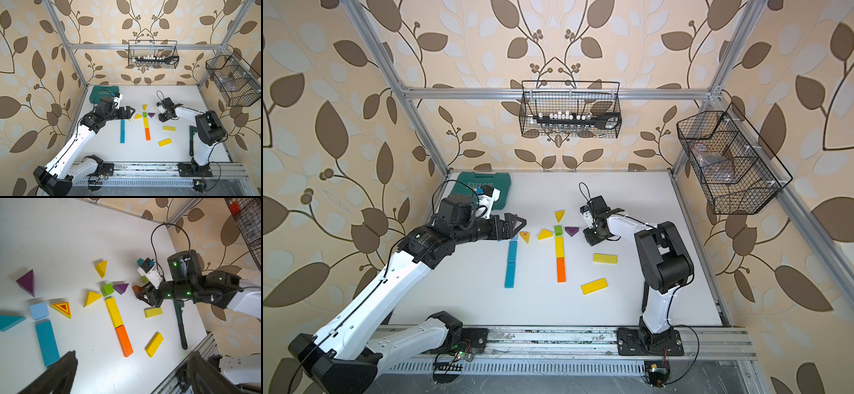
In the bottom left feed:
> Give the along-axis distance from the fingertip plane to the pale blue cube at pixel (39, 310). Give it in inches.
6 inches
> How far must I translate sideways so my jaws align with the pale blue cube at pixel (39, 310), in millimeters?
left by 208 millimeters
